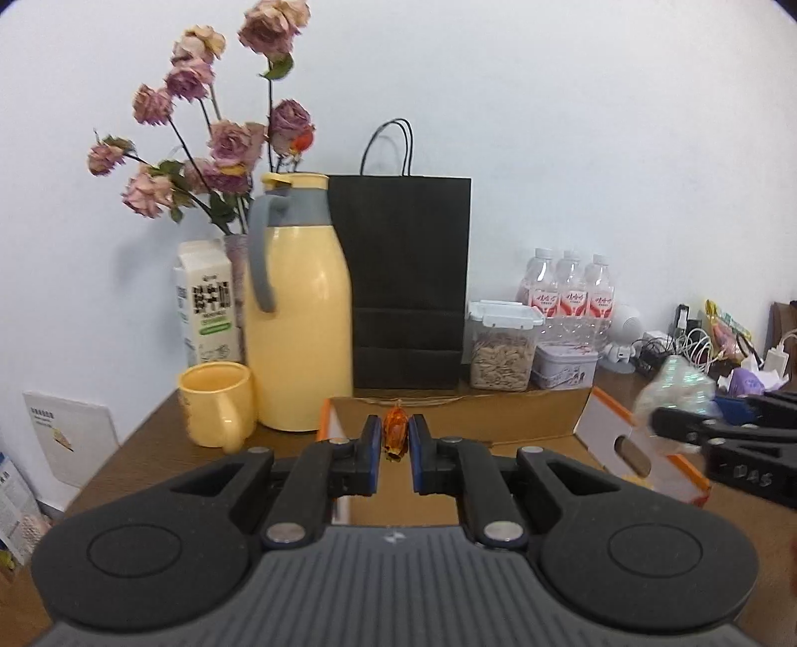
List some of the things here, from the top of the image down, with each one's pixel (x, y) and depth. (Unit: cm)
1. dried pink rose: [188, 79]; 31.0 cm
2. dried pink rose: [151, 106]; 36.4 cm
3. dried pink rose: [289, 121]; 40.3 cm
4. dried pink rose: [231, 144]; 38.1 cm
5. dried pink rose: [102, 158]; 38.3 cm
6. dried pink rose: [193, 175]; 48.1 cm
7. dried pink rose: [235, 180]; 41.6 cm
8. dried pink rose: [144, 193]; 37.2 cm
9. black paper bag: [404, 239]; 53.2 cm
10. white milk carton: [203, 273]; 46.5 cm
11. clear plastic water bottle: [600, 286]; 63.4 cm
12. clear plastic water bottle: [538, 288]; 63.3 cm
13. clear plastic water bottle: [572, 304]; 62.6 cm
14. yellow thermos jug: [298, 305]; 40.4 cm
15. clear plastic food container: [505, 333]; 55.0 cm
16. yellow mug: [216, 399]; 37.0 cm
17. cardboard box: [506, 423]; 42.1 cm

